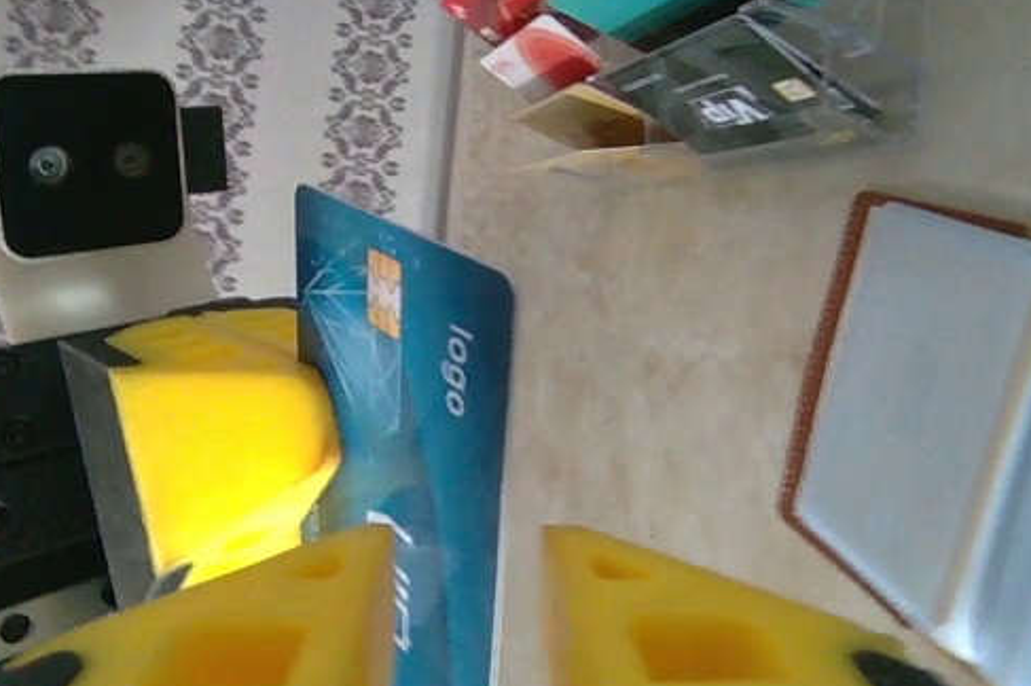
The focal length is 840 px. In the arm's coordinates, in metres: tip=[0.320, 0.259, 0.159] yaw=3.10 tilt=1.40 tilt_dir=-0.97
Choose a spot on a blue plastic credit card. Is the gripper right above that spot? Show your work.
Blue plastic credit card: at (432, 392)
Where the gripper would land: right of the image
Gap right in the image ~ -0.005 m
Gap up in the image ~ 0.022 m
Image right, in the arm's axes = (cos(yaw), sin(yaw)) = (cos(3.10), sin(3.10)) = (-0.999, 0.042)
Image up, in the arm's axes = (-sin(yaw), cos(yaw)) = (-0.042, -0.999)
Move = gap right * image right + gap up * image up = -0.005 * (-0.999, 0.042) + 0.022 * (-0.042, -0.999) = (0.004, -0.022) m
New position = tip + move = (0.320, 0.259) + (0.004, -0.022) = (0.324, 0.237) m
Distance to move = sqrt(0.004**2 + (-0.022)**2) = 0.022 m
Lined up (within 0.02 m)? 0.022 >= 0.02, so no
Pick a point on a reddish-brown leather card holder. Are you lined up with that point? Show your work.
Reddish-brown leather card holder: at (972, 432)
Where the gripper would land: right of the image
Gap right in the image ~ -0.052 m
Gap up in the image ~ 0.037 m
Image right, in the arm's axes = (cos(yaw), sin(yaw)) = (cos(3.10), sin(3.10)) = (-0.999, 0.042)
Image up, in the arm's axes = (-sin(yaw), cos(yaw)) = (-0.042, -0.999)
Move = gap right * image right + gap up * image up = -0.052 * (-0.999, 0.042) + 0.037 * (-0.042, -0.999) = (0.050, -0.039) m
New position = tip + move = (0.320, 0.259) + (0.050, -0.039) = (0.370, 0.220) m
Distance to move = sqrt(0.050**2 + (-0.039)**2) = 0.063 m
Lined up (within 0.02 m)? 0.063 >= 0.02, so no
